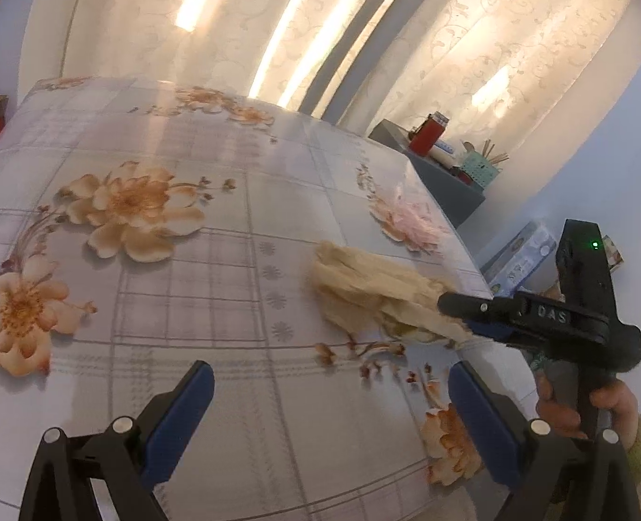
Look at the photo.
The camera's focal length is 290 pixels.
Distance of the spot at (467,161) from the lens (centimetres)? 113.1 cm
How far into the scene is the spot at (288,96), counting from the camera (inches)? 38.4 in
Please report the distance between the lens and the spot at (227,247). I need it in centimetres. 21.3 cm
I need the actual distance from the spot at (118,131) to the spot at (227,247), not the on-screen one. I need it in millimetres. 207 mm
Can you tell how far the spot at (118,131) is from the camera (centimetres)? 24.2 cm
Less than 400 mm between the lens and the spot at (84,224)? yes
